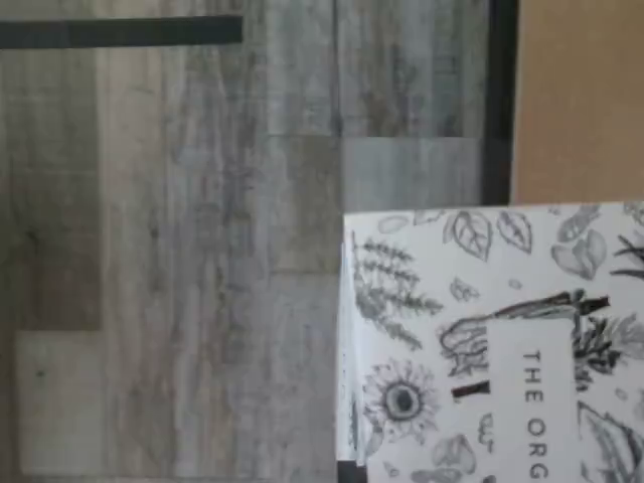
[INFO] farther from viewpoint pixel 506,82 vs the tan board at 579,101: pixel 506,82
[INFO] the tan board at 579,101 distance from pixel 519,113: 3.4 centimetres
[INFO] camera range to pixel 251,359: 43.7 centimetres
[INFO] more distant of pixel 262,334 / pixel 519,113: pixel 262,334
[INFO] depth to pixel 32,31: 42.0 centimetres
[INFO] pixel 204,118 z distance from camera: 42.3 centimetres
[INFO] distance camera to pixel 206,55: 41.9 centimetres
